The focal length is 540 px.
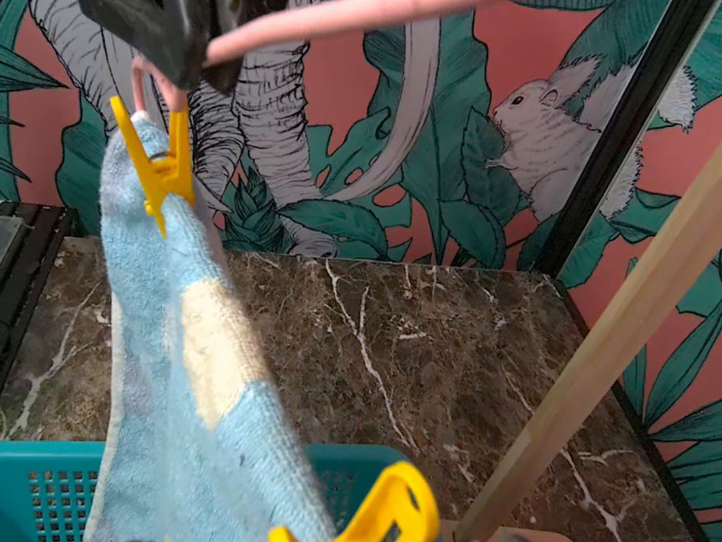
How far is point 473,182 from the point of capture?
2.537 feet

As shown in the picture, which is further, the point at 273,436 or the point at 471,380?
the point at 471,380

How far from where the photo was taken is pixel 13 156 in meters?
0.650

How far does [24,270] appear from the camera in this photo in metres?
0.615

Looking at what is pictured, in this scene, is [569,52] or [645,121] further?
[645,121]

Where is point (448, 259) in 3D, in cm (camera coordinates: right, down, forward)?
(13.3, -1.8, 86.1)

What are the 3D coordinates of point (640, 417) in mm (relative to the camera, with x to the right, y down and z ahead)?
(340, 169, 700)

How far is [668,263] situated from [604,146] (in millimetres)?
519

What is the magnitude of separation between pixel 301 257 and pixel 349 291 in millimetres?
85

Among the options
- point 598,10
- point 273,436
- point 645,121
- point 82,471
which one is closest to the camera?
point 273,436

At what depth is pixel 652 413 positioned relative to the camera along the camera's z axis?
68.5 centimetres

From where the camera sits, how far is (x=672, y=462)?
0.652 metres

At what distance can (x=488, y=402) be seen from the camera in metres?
0.639

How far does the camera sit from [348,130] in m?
0.689

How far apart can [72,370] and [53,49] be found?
0.338 m

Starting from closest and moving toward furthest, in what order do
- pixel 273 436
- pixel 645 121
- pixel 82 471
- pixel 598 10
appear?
pixel 273 436, pixel 82 471, pixel 598 10, pixel 645 121

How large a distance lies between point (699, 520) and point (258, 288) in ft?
1.799

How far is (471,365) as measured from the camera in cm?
67.6

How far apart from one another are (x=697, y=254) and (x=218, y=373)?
25.5 cm

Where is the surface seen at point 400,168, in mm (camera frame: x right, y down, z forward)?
(49, -131, 737)

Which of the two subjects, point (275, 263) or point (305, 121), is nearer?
point (305, 121)

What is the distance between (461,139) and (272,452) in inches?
25.55

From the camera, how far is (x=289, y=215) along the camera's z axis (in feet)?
2.498
